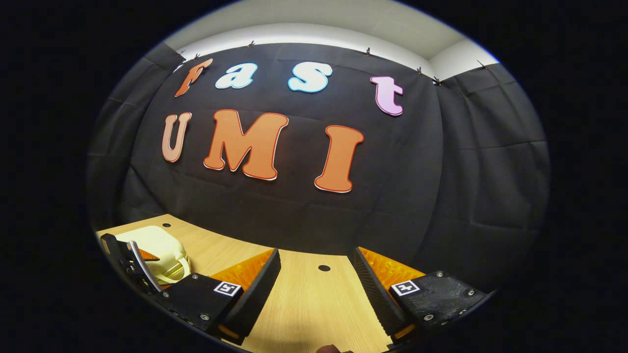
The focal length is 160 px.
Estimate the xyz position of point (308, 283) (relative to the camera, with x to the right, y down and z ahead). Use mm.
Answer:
(-30, 445, 484)

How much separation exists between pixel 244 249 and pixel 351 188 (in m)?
0.60

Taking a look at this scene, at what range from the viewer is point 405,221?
681 millimetres

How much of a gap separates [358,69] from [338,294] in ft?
3.79

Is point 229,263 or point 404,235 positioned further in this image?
point 404,235

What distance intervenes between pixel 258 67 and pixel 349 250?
47.29 inches

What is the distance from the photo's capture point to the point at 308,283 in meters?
0.49

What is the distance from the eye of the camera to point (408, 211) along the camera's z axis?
0.68 metres

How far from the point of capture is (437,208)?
0.62 metres

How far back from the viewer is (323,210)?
67.7 cm

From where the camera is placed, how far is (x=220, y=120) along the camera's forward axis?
616mm

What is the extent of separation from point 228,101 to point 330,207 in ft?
2.56

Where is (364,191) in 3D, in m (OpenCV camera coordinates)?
(0.213, 0.056, 0.671)

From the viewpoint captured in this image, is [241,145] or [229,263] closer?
[229,263]

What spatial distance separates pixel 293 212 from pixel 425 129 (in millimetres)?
805

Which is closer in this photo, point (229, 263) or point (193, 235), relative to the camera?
point (229, 263)

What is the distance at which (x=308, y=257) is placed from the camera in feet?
2.27

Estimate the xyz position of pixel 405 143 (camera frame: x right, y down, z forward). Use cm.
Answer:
(42.9, -20.4, 65.1)

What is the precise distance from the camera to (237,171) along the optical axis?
647 millimetres

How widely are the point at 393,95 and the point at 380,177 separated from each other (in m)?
0.49

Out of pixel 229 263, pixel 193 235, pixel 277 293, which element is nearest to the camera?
pixel 277 293

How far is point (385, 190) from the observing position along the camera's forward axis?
671mm

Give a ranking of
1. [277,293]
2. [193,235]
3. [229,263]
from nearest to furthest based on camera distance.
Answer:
[277,293] < [229,263] < [193,235]
